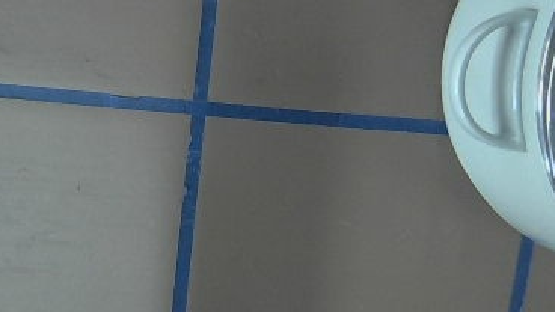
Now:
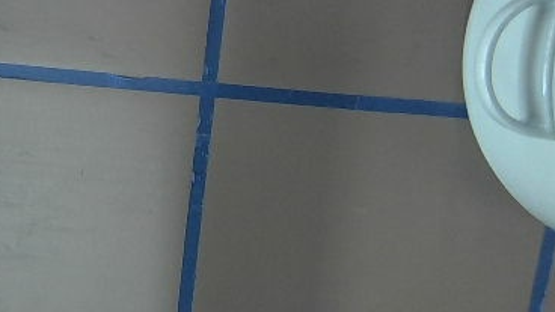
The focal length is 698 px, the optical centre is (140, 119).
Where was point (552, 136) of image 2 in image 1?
[523, 148]
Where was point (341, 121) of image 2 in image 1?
[326, 137]
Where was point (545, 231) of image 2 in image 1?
[521, 240]
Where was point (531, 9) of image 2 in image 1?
[501, 30]
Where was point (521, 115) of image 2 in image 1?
[494, 129]
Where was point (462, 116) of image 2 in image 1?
[442, 132]
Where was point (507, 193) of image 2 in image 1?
[486, 206]
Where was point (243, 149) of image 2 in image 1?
[233, 165]
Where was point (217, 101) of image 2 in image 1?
[208, 119]
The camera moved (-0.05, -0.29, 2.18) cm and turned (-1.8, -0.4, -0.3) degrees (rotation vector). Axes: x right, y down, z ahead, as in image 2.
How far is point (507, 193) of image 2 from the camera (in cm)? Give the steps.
Same point in image 1: (486, 206)
Lens distortion: small
Corrected for the turn = (486, 206) rotated by (1.8, 0.4, 0.3) degrees = (490, 186)
Parallax in x = 490 − 507 = -17 px
Pixels from centre = 490 − 140 = 350 px
Depth = (focal length × move right − pixels from centre × move ahead) / parallax = (698 × (-0.05) − 350 × 2.18) / (-17) = (-34.9 − 763) / (-17) = -797.9 / (-17) = 46.9 cm
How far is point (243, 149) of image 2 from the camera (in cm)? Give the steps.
Same point in image 1: (233, 165)
Lens distortion: small
Corrected for the turn = (233, 165) rotated by (1.8, 0.4, 0.3) degrees = (238, 144)
Parallax in x = 238 − 243 = -5 px, too small to triangulate
Depth by eye ≈ 46.7 cm
